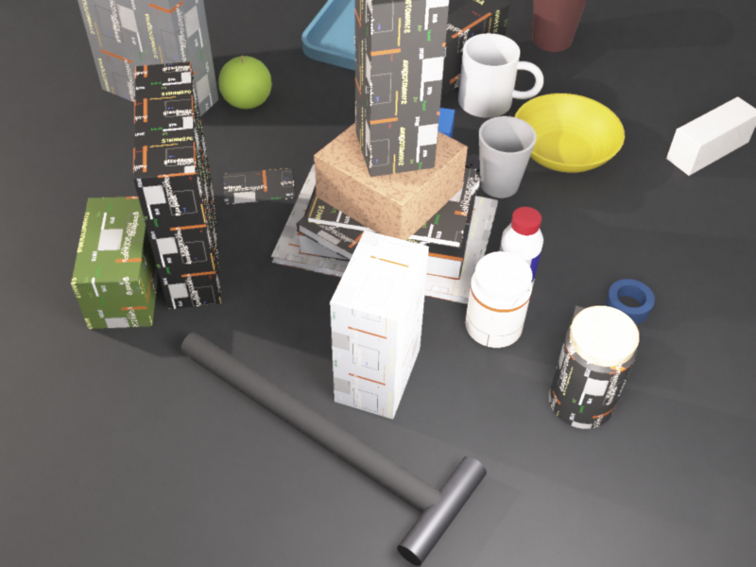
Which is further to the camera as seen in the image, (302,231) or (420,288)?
(302,231)

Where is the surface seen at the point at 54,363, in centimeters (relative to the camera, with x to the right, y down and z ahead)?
(-33.9, 8.4, 94.0)

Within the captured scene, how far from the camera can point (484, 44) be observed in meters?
1.196

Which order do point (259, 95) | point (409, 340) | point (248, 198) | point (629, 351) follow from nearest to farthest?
point (629, 351) → point (409, 340) → point (248, 198) → point (259, 95)

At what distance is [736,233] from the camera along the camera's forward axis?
107.3cm

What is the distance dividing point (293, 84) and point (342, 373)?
52.7cm

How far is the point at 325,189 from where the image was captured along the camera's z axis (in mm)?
986

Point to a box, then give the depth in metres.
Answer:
(115,266), 0.925 metres

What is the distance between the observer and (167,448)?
878 mm

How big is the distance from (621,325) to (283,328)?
0.358m

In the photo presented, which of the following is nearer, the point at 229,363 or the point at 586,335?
the point at 586,335

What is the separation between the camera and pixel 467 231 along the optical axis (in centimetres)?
101.1

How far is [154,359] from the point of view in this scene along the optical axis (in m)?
0.945

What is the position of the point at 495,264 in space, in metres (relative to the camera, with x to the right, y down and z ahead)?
(0.120, -0.020, 0.912)

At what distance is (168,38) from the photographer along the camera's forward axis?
1.085 m

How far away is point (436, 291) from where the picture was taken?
3.267ft

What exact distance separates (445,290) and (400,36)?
0.302m

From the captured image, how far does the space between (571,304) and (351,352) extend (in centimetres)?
29.3
